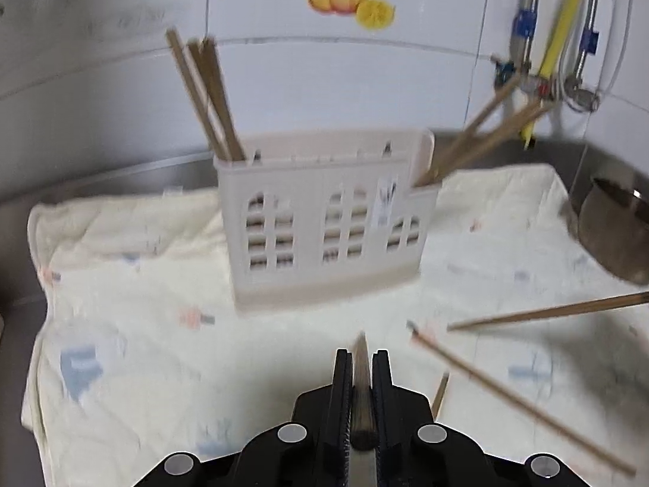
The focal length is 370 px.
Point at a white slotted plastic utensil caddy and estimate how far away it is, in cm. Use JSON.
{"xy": [324, 212], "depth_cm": 28.2}
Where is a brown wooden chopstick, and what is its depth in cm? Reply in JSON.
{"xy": [420, 339], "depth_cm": 31.3}
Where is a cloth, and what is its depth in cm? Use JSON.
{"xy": [149, 366], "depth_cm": 25.3}
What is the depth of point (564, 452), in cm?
22.9
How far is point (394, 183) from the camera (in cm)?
28.9
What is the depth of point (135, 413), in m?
0.219
